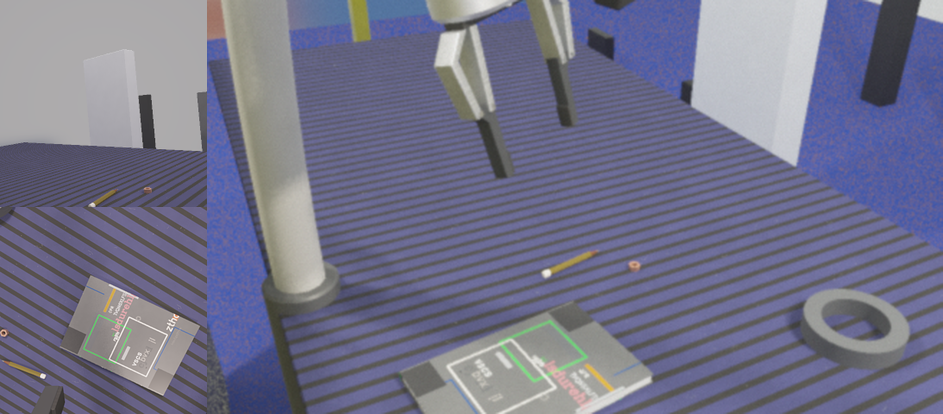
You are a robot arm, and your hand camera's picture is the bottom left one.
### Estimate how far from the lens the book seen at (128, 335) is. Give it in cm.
40.1 centimeters

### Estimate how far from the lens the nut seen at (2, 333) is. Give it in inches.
17.4 inches

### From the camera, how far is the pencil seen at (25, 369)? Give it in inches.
17.3 inches

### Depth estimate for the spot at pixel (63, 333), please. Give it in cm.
43.0 centimeters

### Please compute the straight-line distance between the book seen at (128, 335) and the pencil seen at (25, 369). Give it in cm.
21.8 centimeters

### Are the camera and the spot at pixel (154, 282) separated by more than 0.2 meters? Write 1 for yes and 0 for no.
1

